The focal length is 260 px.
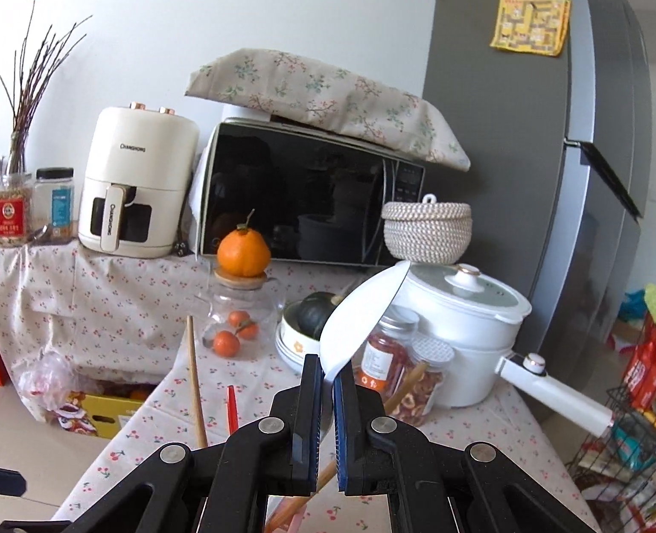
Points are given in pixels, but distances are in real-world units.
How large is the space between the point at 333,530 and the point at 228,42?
40.06 inches

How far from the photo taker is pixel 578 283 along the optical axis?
22.43 inches

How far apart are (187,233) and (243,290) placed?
26.1cm

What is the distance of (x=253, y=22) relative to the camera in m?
0.678

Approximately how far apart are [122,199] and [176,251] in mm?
184

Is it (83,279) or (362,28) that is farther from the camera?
(362,28)

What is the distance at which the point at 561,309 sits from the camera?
0.553m

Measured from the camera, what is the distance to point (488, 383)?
1.367 feet

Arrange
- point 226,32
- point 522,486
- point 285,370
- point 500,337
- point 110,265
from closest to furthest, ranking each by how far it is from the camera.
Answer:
point 522,486, point 500,337, point 285,370, point 110,265, point 226,32

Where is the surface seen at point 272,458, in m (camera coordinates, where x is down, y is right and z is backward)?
(0.049, -0.014, -0.068)

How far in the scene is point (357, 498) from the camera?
0.857 ft

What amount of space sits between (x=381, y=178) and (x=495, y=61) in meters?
0.514

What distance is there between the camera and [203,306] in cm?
60.0

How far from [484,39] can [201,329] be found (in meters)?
1.028

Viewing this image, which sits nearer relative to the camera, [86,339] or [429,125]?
[86,339]

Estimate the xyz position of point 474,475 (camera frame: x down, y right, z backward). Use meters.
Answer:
(0.047, 0.034, -0.054)

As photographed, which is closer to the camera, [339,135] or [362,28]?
[339,135]

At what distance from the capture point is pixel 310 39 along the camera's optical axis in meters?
0.761

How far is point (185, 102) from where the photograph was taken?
686 mm

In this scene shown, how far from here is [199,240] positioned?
55.1cm

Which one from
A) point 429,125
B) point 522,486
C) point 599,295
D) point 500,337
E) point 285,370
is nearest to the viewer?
point 522,486

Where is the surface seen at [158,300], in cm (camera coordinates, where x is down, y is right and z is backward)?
(6.5, -33.9, -56.2)

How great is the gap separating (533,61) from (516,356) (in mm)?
694
